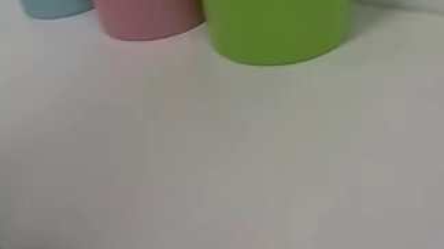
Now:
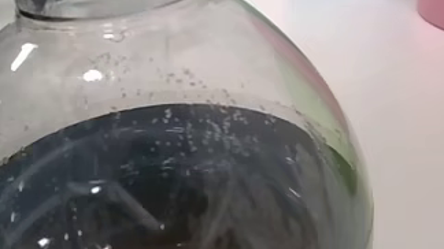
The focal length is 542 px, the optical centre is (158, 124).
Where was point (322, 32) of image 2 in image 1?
[41, 54]
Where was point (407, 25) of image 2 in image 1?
[93, 37]
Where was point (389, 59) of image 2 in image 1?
[78, 66]
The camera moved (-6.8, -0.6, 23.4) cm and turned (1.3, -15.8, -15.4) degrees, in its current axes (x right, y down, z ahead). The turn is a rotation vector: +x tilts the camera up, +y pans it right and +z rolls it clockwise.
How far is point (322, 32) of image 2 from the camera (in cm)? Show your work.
Same point in image 1: (41, 54)
Lens distortion: small
With the camera's turn undone = (41, 54) rotated by (-1.3, 15.8, 15.4) degrees = (211, 59)
Disparity in x = 211 − 322 = -111 px
Pixels from centre = 211 − 158 = 53 px
Depth = (focal length × move right − pixels from centre × move ahead) ÷ disparity = (542 × (-6.8) − 53 × 23.4) ÷ (-111) = (-3685.6 − 1240.2) ÷ (-111) = -4925.8 ÷ (-111) = 44.4 cm
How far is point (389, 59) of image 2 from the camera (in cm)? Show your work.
Same point in image 1: (78, 66)
Lens distortion: small
With the camera's turn undone = (78, 66) rotated by (-1.3, 15.8, 15.4) degrees = (243, 79)
Disparity in x = 243 − 389 = -146 px
Pixels from centre = 243 − 158 = 85 px
Depth = (focal length × move right − pixels from centre × move ahead) ÷ disparity = (542 × (-6.8) − 85 × 23.4) ÷ (-146) = (-3685.6 − 1989) ÷ (-146) = -5674.6 ÷ (-146) = 38.9 cm
